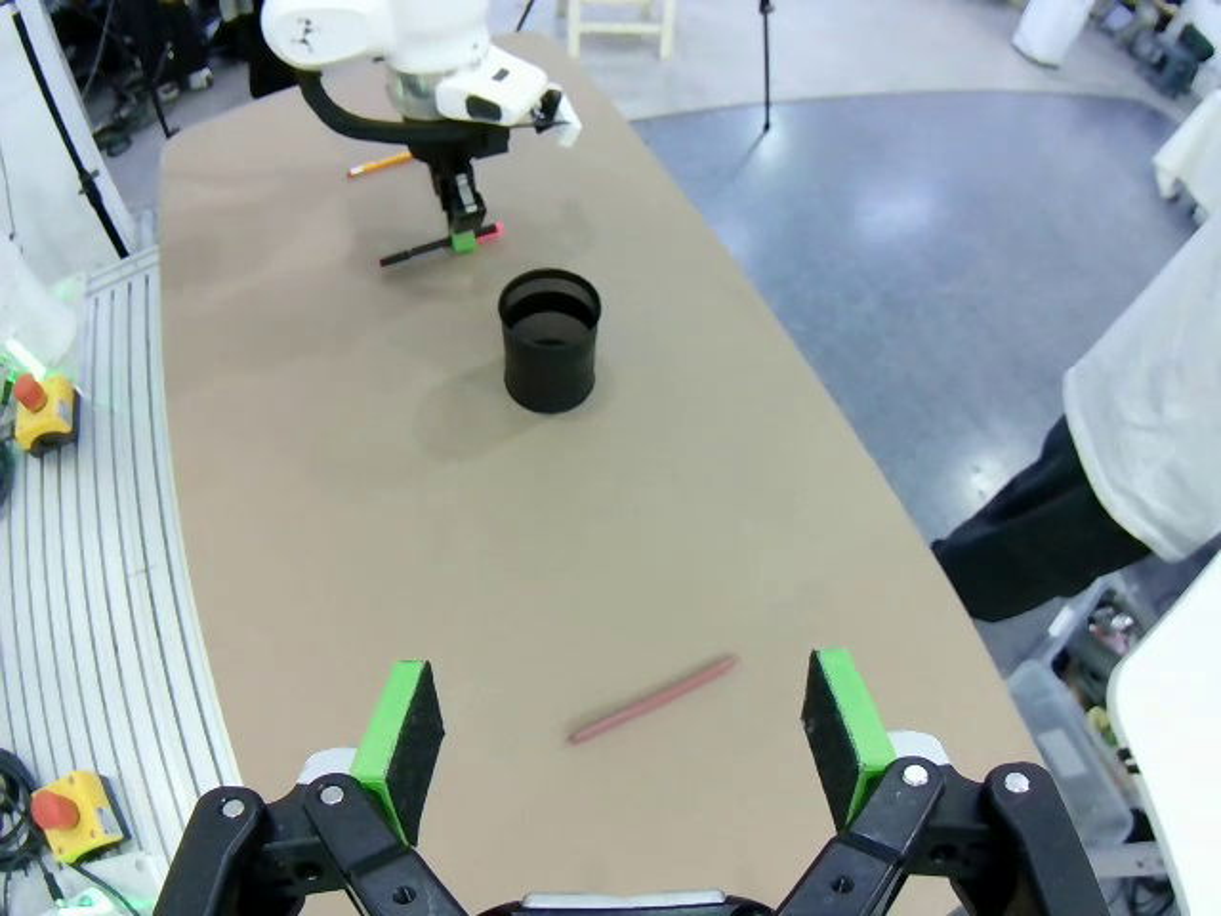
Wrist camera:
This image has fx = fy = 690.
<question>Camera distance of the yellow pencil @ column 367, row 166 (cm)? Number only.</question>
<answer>73.1</answer>
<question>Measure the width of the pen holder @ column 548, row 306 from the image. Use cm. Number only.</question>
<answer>7.1</answer>
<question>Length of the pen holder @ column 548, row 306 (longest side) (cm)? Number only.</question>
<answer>12.3</answer>
